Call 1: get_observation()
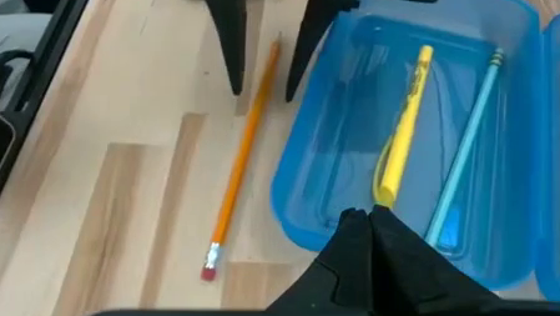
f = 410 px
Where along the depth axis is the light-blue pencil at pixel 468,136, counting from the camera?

about 260 mm

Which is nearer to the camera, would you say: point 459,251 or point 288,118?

point 459,251

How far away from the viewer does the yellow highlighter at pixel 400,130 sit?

about 253 mm

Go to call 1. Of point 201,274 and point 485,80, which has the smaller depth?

point 201,274

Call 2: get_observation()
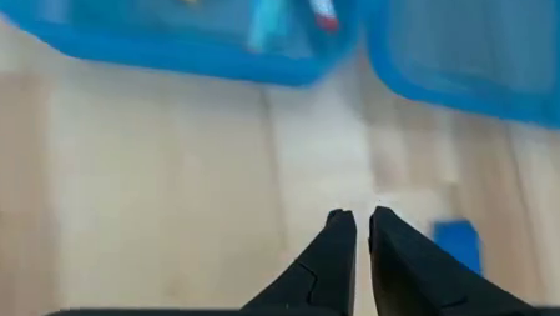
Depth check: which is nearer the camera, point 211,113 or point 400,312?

point 400,312

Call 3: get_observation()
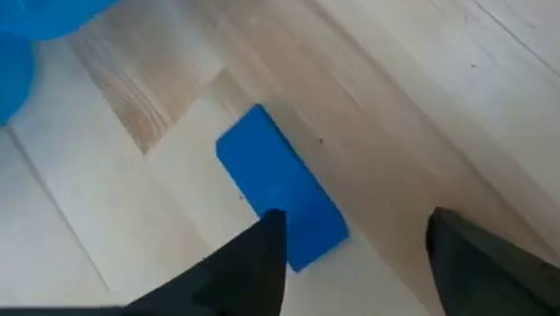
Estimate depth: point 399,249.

about 109 mm

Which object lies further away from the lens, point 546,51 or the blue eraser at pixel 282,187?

the blue eraser at pixel 282,187

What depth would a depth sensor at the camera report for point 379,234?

about 112 mm

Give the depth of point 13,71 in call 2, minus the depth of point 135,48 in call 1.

-131 mm

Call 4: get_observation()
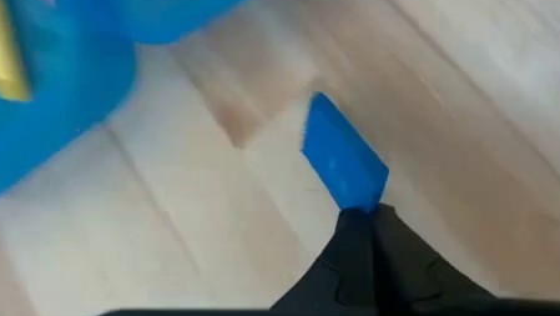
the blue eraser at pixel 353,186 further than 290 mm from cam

no

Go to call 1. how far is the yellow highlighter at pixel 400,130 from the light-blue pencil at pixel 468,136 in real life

about 50 mm

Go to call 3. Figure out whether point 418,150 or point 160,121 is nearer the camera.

point 418,150

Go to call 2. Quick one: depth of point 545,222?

about 191 mm

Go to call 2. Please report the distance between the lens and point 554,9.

about 215 mm

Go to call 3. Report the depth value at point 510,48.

about 98 mm

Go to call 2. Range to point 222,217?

about 181 mm

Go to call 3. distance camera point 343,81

about 118 mm

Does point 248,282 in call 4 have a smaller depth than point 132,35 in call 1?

yes

